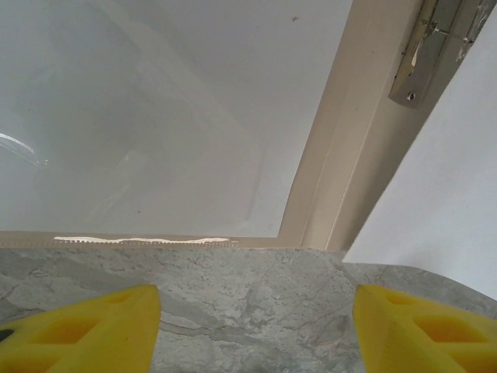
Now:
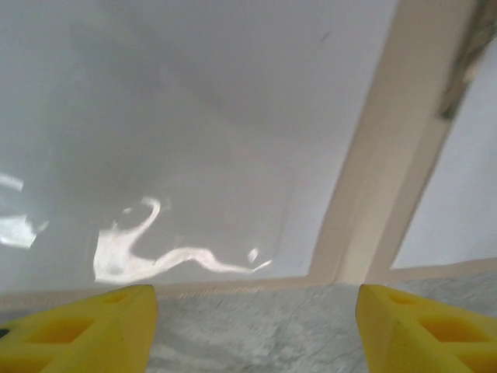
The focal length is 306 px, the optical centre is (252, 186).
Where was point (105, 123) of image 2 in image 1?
[102, 76]
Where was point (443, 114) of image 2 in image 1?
[395, 94]
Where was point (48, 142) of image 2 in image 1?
[49, 89]
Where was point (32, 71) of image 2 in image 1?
[39, 21]
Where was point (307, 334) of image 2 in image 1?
[276, 298]
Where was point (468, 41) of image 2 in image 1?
[413, 35]
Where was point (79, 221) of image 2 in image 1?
[72, 167]
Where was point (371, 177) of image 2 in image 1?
[334, 149]
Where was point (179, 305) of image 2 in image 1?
[159, 258]
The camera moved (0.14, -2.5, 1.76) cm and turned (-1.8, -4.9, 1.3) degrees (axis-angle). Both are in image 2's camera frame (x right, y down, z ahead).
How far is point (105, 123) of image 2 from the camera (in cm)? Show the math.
In image 1: (102, 76)
Lens distortion: small
With the camera's turn undone = (102, 76) rotated by (1.8, 4.9, -1.3) degrees = (129, 72)
Disparity in y = 72 - 123 = -51 px
Pixels from centre = 72 - 186 = -114 px
Depth = (focal length * move down - pixels from centre * move ahead) / disparity = (306 * (-2.5) - (-114) * 1.76) / (-51) = (-765 - (-200.64)) / (-51) = -564.36 / (-51) = 11.1 cm
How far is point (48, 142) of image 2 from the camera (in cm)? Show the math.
In image 1: (49, 89)
Lens distortion: small
With the camera's turn undone = (49, 89) rotated by (1.8, 4.9, -1.3) degrees = (81, 88)
Disparity in y = 88 - 142 = -54 px
Pixels from centre = 88 - 186 = -98 px
Depth = (focal length * move down - pixels from centre * move ahead) / disparity = (306 * (-2.5) - (-98) * 1.76) / (-54) = (-765 - (-172.48)) / (-54) = -592.52 / (-54) = 11.0 cm
